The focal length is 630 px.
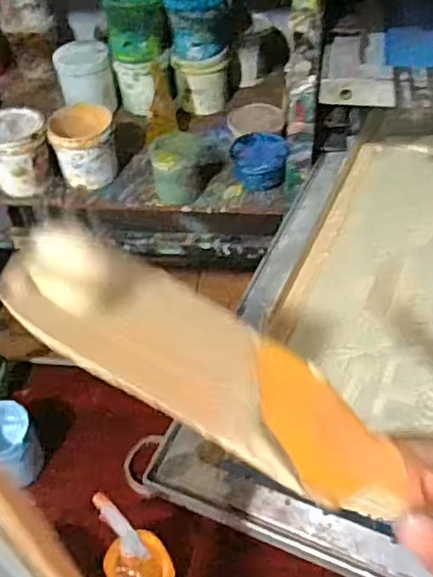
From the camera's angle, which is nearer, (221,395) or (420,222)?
(221,395)

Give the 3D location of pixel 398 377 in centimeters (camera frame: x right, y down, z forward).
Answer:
(17.2, 8.4, 58.9)

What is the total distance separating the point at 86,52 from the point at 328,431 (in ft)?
4.233

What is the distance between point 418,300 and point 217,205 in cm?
63.1

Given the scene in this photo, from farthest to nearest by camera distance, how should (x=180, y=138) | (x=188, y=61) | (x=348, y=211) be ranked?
(x=188, y=61), (x=180, y=138), (x=348, y=211)

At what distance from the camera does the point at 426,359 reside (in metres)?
0.598

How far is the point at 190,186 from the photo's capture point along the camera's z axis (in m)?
1.192

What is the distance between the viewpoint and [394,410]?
0.566 metres

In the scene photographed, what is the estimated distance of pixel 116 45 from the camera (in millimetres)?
1352

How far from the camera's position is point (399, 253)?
68.1cm

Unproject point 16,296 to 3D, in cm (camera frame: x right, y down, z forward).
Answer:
(-5.0, 0.2, 15.7)

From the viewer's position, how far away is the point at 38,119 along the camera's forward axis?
3.971 ft

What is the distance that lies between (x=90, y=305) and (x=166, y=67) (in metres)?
1.269

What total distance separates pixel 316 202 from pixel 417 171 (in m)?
0.146

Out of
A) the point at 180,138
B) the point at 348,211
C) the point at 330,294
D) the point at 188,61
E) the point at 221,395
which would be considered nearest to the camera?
the point at 221,395

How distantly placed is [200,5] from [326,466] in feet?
4.019

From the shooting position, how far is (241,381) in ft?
0.621

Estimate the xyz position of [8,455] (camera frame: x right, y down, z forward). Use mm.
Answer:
(-291, 233, 879)

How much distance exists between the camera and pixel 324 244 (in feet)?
2.290

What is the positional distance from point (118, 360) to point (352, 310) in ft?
1.654

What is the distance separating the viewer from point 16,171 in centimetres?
118.2

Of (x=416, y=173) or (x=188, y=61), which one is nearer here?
(x=416, y=173)

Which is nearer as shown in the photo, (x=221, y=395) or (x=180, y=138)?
(x=221, y=395)
